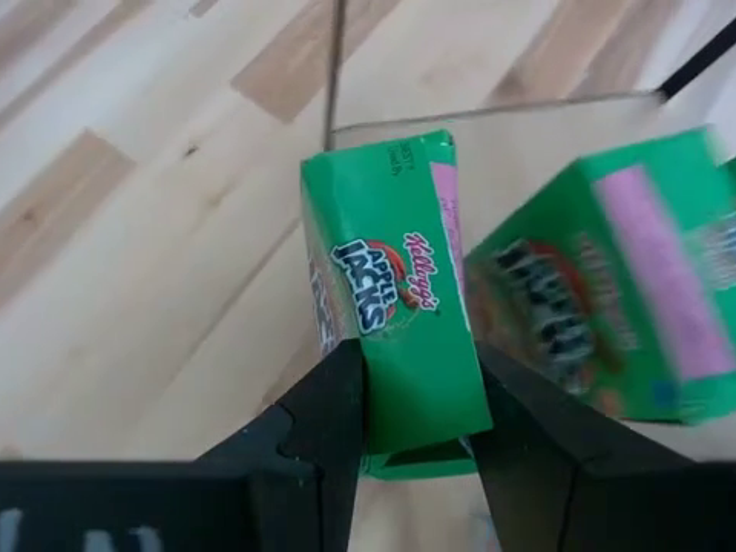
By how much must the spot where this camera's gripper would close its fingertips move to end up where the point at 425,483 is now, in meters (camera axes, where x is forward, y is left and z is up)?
(0.105, -0.015, -0.071)

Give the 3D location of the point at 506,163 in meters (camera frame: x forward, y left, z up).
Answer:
(0.258, -0.072, 0.059)

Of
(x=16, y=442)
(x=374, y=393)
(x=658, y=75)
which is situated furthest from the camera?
(x=658, y=75)

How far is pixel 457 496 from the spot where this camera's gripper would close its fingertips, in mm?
133

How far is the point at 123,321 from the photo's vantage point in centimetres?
25.8

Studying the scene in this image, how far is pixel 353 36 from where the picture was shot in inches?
12.75

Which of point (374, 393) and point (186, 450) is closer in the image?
point (374, 393)

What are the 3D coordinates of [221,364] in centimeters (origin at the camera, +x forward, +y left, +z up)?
(25.9, 7.7, -4.6)

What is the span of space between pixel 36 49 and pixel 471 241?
0.919 ft

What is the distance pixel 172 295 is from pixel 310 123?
13.1cm

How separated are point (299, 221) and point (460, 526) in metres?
0.18

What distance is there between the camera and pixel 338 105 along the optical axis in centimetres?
30.9

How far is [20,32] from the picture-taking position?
29.3cm

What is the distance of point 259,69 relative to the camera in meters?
0.31

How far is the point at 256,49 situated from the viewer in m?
0.31

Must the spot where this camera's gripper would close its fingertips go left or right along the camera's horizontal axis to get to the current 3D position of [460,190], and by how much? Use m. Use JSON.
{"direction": "right", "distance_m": 0.037}

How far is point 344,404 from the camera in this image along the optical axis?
7.5 centimetres

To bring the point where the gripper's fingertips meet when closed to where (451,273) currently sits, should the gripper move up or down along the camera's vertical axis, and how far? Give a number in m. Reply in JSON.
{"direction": "up", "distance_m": 0.020}

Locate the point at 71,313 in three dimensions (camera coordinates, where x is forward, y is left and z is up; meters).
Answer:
(0.256, 0.155, -0.020)

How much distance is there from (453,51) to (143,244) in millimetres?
232

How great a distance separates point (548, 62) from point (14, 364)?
369 millimetres

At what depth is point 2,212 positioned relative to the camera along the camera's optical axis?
0.869 feet

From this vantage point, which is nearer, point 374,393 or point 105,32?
point 374,393

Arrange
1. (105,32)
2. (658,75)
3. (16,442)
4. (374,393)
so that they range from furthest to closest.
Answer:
1. (658,75)
2. (105,32)
3. (16,442)
4. (374,393)

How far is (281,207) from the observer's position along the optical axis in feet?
0.94

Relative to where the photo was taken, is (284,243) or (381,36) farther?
(381,36)
